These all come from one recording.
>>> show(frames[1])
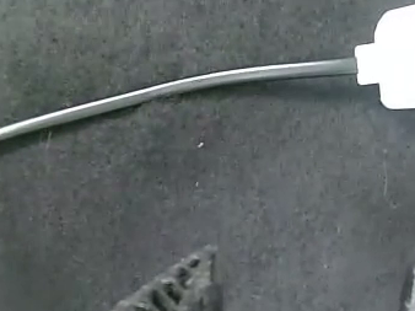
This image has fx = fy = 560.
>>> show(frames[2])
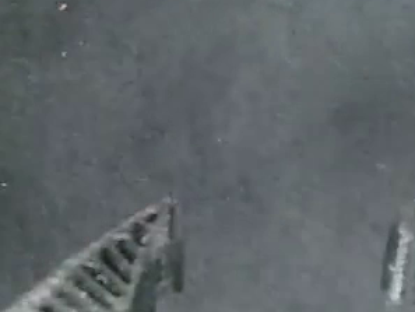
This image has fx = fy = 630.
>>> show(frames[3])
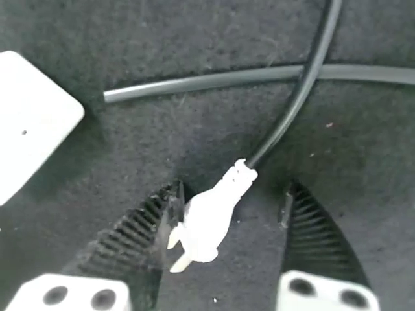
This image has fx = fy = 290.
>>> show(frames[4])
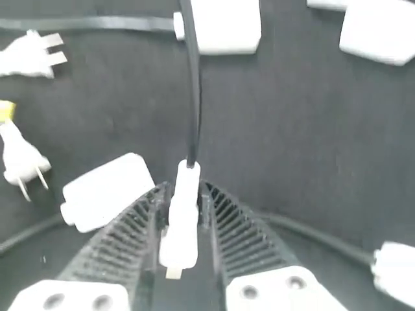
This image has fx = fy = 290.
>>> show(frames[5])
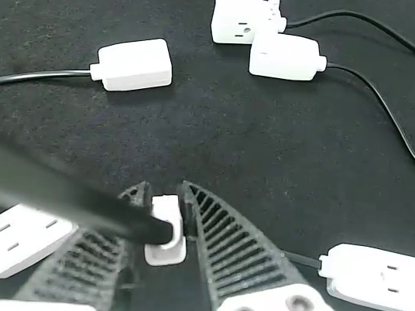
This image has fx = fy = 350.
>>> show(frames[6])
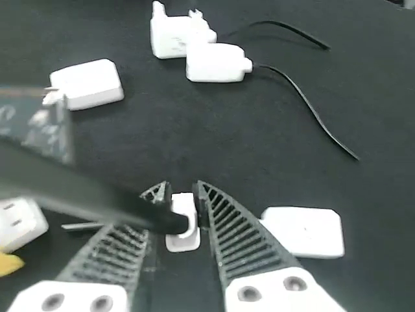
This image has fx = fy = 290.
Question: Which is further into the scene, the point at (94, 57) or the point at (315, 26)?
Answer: point at (315, 26)

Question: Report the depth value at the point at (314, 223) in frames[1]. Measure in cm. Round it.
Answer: 18

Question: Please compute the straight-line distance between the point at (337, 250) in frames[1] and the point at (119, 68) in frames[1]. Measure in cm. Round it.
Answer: 9

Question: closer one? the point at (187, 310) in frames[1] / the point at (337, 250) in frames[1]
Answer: point at (187, 310) in frames[1]

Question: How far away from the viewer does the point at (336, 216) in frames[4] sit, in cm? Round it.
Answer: 19

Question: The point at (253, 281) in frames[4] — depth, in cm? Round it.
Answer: 8

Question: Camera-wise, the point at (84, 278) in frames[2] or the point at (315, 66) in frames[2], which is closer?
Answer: point at (84, 278) in frames[2]

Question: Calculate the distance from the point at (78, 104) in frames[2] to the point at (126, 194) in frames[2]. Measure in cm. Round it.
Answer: 3

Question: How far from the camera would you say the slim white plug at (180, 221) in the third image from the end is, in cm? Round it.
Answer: 12

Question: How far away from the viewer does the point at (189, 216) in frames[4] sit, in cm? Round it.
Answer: 12

